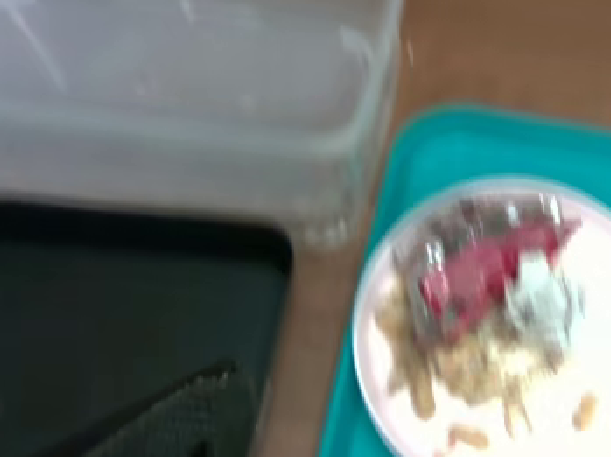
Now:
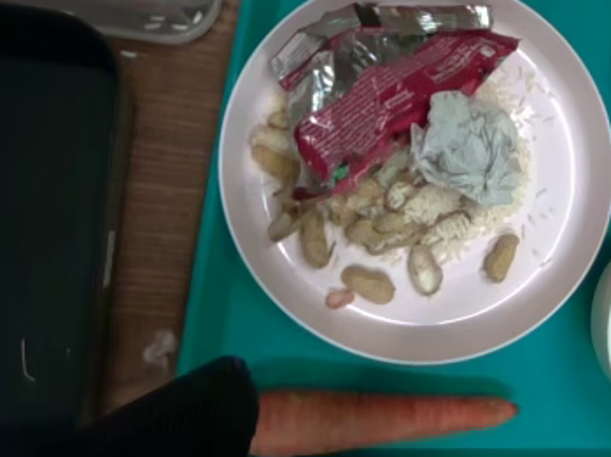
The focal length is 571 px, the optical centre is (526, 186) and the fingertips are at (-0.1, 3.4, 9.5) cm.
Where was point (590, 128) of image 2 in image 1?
out of view
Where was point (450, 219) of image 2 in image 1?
[539, 372]
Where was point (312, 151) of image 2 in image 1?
[433, 294]
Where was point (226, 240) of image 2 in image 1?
[354, 396]
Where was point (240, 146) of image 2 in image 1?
[368, 318]
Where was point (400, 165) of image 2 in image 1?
[494, 323]
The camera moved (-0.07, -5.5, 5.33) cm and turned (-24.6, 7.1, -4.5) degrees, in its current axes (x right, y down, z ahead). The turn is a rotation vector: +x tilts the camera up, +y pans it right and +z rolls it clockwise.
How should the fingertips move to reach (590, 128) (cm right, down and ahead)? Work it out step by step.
In image 1: out of view, so can't triangulate
Depth ≈ 30.0 cm
Right of the camera = (x − centre x) × depth ÷ focal length = (590 − 526) × 30.0 ÷ 571 = 3.4 cm
Down from the camera = (y − centre y) × depth ÷ focal length = (128 − 186) × 30.0 ÷ 571 = -3.0 cm
Offset = (right, down, depth) − fingertips = (3.4, -3.0, 30.0) − (-0.1, 3.4, 9.5) = (3.5, -6.4, 20.5) cm
Between the fingers? no
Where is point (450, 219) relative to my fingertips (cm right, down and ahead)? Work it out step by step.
In image 1: (539, 372)
Lens distortion: small
Corrected for the turn = (539, 372) rotated by (24.6, -7.1, 4.5) degrees = (463, 118)
Disparity in y = 118 − 219 = -101 px
Pixels from centre = 118 − 186 = -68 px
Depth = (focal length × move down − pixels from centre × move ahead) ÷ disparity = (571 × (-5.5) − (-68) × 5.33) ÷ (-101) = (-3140.5 − (-362.44)) ÷ (-101) = -2778.06 ÷ (-101) = 27.5 cm
Right of the camera = (x − centre x) × depth ÷ focal length = (450 − 526) × 27.5 ÷ 571 = -3.7 cm
Down from the camera = (y − centre y) × depth ÷ focal length = (219 − 186) × 27.5 ÷ 571 = 1.6 cm
Offset = (right, down, depth) − fingertips = (-3.7, 1.6, 27.5) − (-0.1, 3.4, 9.5) = (-3.6, -1.8, 18.0) cm
Between the fingers? no
